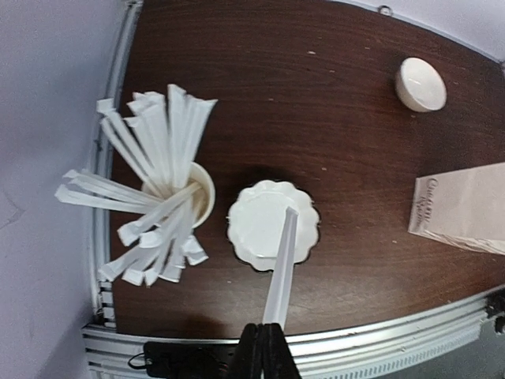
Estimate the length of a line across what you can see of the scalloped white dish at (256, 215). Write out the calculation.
Real span: about 13.5 cm
Opposite edges: (228, 235), (316, 212)
Span in the image = sqrt((316 - 228)^2 + (235 - 212)^2) = 91 px
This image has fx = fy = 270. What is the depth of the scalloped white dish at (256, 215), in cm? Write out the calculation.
Depth = focal length * real span / span in the image = 270 * 13.5 / 91 = 40.1 cm
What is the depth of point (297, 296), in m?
0.421
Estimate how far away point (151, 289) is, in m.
0.392
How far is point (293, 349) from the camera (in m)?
0.409
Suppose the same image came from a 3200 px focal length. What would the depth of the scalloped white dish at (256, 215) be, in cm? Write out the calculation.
Depth = focal length * real span / span in the image = 3200 * 13.5 / 91 = 474.7 cm
